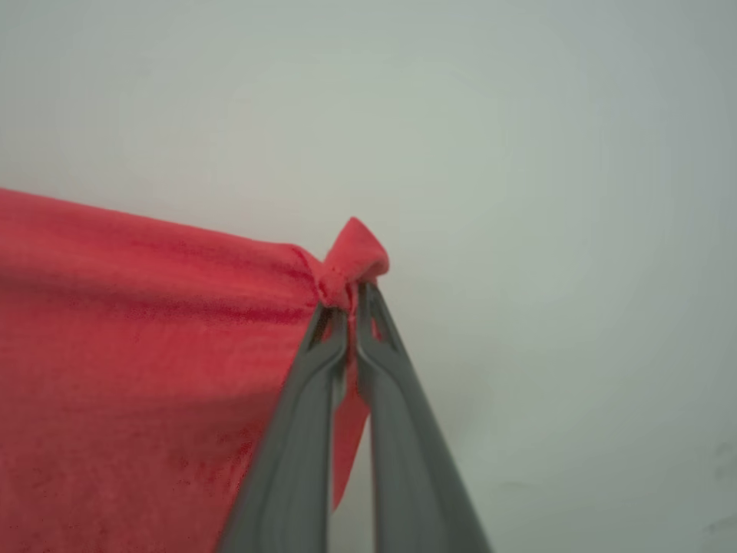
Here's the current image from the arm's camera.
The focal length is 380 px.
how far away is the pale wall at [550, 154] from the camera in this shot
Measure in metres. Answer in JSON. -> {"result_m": 0.191}
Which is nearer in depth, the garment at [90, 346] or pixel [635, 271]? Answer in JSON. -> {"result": "garment at [90, 346]"}
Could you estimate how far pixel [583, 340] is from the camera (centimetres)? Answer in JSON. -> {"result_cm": 23.9}
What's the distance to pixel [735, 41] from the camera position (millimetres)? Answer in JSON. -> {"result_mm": 179}
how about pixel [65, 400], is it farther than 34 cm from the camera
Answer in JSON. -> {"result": false}
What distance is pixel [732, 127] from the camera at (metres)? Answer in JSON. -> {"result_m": 0.195}
